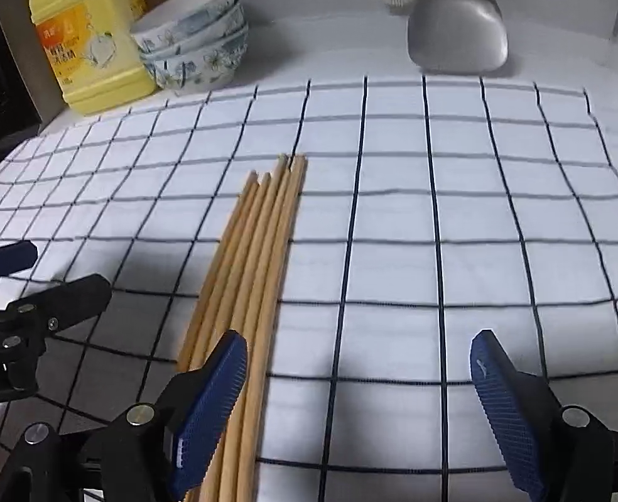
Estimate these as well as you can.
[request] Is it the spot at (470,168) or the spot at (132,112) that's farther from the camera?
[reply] the spot at (132,112)
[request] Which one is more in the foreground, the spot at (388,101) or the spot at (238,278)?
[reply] the spot at (238,278)
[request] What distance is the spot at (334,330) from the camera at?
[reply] 173 mm
